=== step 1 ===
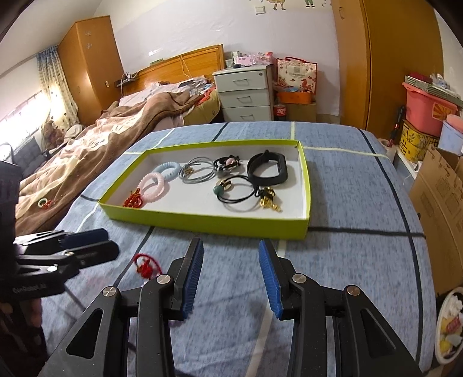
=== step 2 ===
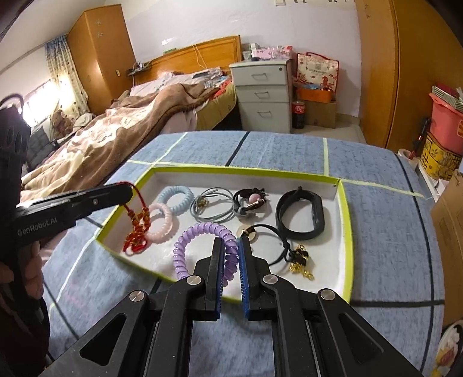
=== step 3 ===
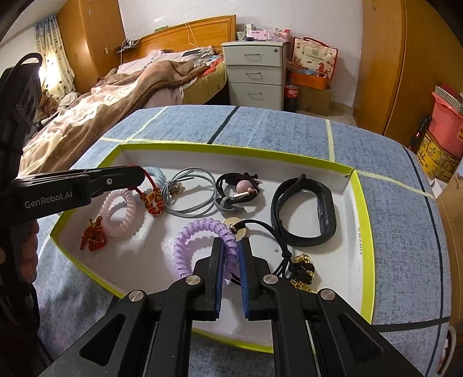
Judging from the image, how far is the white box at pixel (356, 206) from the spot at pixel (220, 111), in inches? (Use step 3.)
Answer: 9.9 inches
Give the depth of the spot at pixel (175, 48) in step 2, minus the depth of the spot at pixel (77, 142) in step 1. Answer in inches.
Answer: 16.0 inches
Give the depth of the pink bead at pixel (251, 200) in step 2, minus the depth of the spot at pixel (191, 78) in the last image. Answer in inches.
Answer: -27.3 inches
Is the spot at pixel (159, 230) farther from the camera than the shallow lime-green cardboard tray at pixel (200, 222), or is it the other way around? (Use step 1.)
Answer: the spot at pixel (159, 230)
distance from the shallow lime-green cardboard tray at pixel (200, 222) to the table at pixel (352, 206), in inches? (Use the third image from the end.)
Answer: 6.7 inches
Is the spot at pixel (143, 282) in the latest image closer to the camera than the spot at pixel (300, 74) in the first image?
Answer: yes
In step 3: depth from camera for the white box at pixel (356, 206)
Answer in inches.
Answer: 5.1 inches
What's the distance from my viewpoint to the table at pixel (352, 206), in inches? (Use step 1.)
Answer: 7.2 inches
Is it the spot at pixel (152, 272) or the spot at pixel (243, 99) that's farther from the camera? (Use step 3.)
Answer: the spot at pixel (243, 99)
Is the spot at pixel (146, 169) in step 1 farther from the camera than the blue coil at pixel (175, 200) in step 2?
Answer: yes
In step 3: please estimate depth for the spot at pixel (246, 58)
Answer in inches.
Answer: 38.4 inches
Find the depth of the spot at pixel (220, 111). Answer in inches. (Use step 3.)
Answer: 11.7 inches
